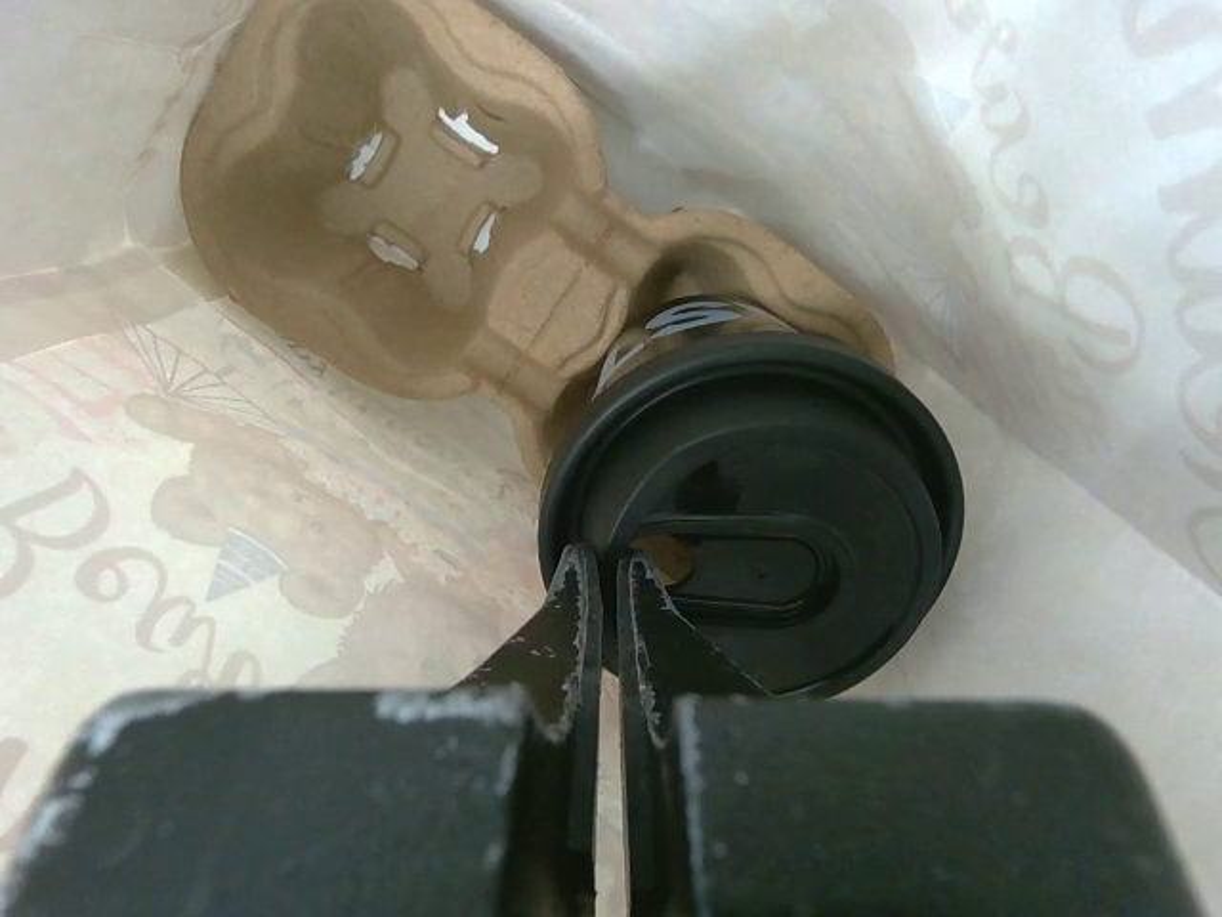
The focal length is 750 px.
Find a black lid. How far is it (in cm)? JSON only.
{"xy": [787, 482], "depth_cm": 13.8}
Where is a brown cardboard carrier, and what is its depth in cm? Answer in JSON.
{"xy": [396, 195], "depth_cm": 21.3}
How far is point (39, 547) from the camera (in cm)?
12.7
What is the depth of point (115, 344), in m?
0.18
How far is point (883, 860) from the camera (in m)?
0.03
